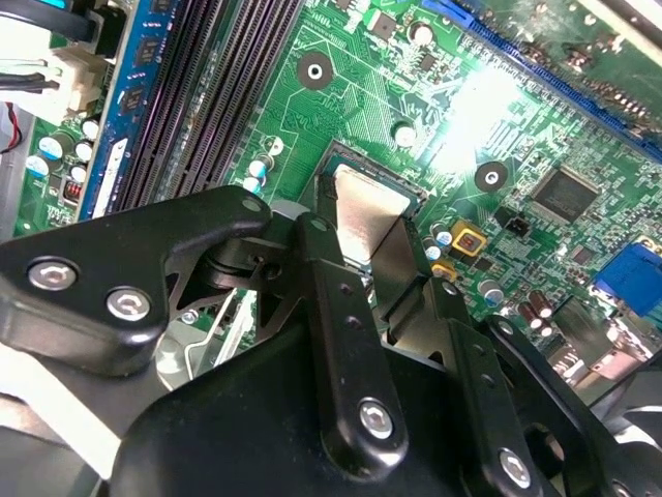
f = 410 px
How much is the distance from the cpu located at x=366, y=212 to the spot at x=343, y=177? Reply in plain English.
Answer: The segment joining the cpu located at x=366, y=212 and the spot at x=343, y=177 has a length of 1.6 centimeters.
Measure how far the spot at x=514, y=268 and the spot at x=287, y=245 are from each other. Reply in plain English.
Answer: As the crow flies, the spot at x=514, y=268 to the spot at x=287, y=245 is 11.0 centimeters.
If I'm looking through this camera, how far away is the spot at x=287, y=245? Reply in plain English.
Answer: The range from the camera to the spot at x=287, y=245 is 10.9 centimeters.
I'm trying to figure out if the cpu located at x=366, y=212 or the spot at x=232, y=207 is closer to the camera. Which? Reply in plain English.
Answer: In the comparison between the cpu located at x=366, y=212 and the spot at x=232, y=207, the closer to the camera is the spot at x=232, y=207.
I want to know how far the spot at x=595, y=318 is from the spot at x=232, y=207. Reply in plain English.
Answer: The spot at x=232, y=207 lies at a distance from the spot at x=595, y=318 of about 15.3 centimeters.
